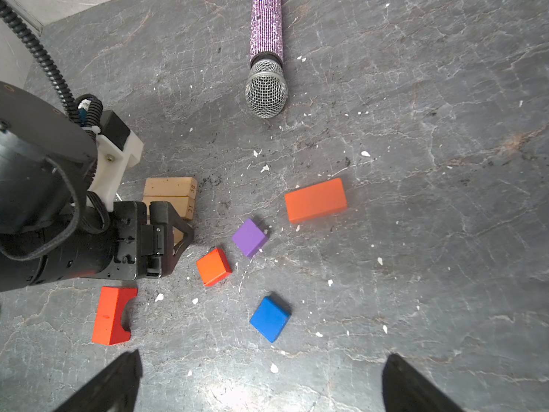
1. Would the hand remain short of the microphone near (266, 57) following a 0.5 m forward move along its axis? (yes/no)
No.
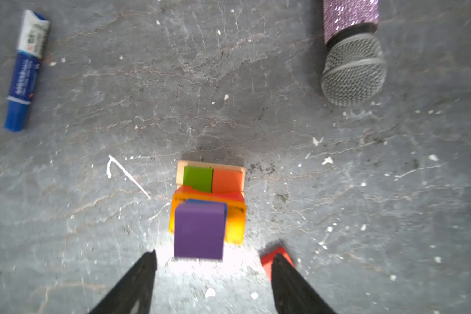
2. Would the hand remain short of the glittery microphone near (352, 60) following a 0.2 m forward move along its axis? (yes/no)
No.
